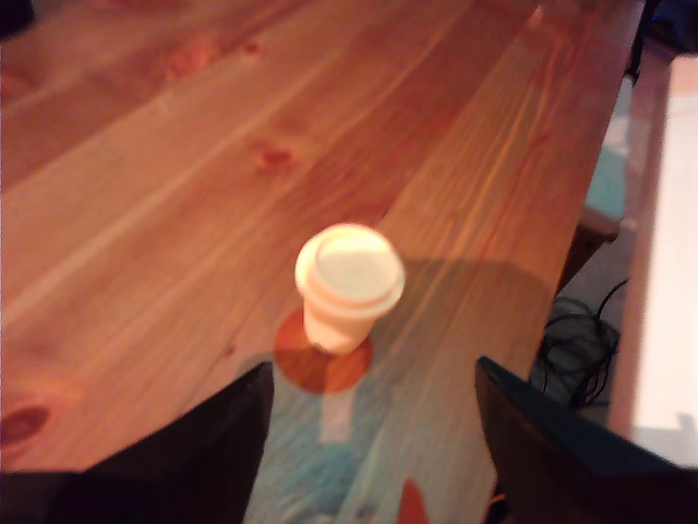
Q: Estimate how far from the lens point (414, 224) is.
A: roughly 9.5 in
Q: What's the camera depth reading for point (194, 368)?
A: roughly 7.0 in
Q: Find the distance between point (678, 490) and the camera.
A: roughly 2.3 in
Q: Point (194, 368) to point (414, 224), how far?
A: roughly 4.8 in
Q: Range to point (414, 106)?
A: roughly 12.0 in
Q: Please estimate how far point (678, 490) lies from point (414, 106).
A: roughly 10.8 in
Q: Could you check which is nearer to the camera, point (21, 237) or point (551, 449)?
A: point (551, 449)
